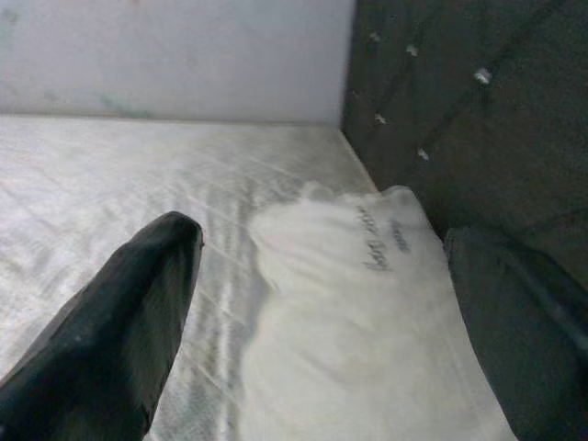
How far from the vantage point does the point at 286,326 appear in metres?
0.40

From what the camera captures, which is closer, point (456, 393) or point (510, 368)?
point (510, 368)

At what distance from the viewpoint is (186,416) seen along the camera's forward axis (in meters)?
0.44

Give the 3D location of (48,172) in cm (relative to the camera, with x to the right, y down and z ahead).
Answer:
(-61.9, -11.1, 94.6)

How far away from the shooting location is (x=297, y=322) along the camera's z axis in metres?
0.40

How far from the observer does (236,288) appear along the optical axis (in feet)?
2.08

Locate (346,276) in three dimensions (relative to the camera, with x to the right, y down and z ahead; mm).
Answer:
(62, 70, 435)

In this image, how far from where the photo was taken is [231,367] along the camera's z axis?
50.5cm

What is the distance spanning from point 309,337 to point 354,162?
31.12 inches

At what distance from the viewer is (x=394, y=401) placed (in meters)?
0.31

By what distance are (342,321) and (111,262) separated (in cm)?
33.7

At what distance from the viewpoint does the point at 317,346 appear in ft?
1.21

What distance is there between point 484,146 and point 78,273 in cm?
67.7

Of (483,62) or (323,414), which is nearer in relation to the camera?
(323,414)

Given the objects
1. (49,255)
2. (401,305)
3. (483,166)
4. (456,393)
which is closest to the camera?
(456,393)

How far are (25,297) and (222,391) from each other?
361 millimetres

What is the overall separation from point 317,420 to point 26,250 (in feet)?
2.08

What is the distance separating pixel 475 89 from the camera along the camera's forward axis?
0.55m

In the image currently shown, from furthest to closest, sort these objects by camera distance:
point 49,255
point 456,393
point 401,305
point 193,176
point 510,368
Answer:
point 193,176
point 49,255
point 401,305
point 456,393
point 510,368

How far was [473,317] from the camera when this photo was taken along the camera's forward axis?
0.09 m

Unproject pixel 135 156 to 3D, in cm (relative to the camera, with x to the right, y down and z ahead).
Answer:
(-44.6, -16.8, 105.8)

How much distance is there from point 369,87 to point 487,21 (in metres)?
0.50
